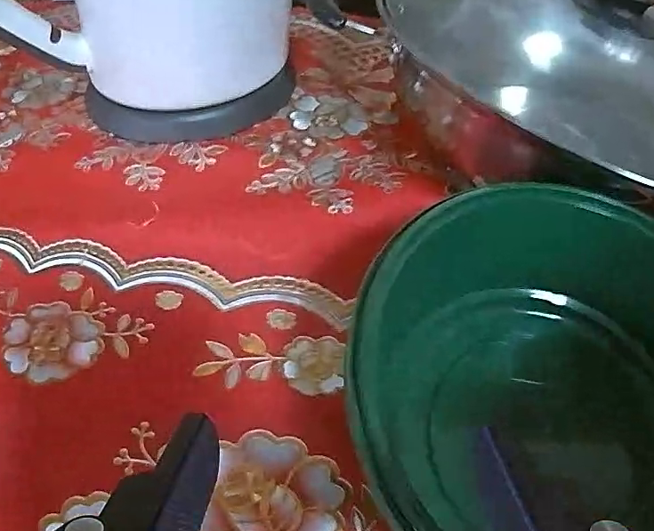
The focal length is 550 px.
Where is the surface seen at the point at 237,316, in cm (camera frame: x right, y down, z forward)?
(-3.9, 2.2, 23.4)

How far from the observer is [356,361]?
155mm

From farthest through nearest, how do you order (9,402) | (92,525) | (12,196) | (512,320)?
(12,196), (512,320), (9,402), (92,525)

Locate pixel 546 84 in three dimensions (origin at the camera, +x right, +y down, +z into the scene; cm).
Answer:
(14.7, -12.4, 33.7)

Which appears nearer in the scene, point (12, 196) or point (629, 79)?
point (12, 196)

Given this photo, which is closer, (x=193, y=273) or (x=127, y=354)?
(x=127, y=354)

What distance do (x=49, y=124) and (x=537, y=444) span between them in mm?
328

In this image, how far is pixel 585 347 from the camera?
23.1cm

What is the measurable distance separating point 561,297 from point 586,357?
0.030m

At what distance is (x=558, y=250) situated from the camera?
222 mm

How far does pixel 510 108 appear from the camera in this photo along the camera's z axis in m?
0.335

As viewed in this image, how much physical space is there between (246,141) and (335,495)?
0.203 meters

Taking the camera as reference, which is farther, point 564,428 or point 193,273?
point 193,273

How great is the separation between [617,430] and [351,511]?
0.122 meters

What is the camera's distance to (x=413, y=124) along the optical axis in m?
0.334

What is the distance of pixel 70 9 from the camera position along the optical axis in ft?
1.402

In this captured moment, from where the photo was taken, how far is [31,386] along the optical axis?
0.666ft

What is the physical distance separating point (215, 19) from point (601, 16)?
0.205m

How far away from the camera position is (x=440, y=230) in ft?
0.632

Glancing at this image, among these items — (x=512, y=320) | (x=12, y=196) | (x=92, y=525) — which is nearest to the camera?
(x=92, y=525)

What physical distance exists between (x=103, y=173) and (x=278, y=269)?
0.119 m

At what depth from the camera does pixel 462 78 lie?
31.3 centimetres

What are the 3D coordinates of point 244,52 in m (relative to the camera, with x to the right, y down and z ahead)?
(-0.047, -0.120, 0.291)
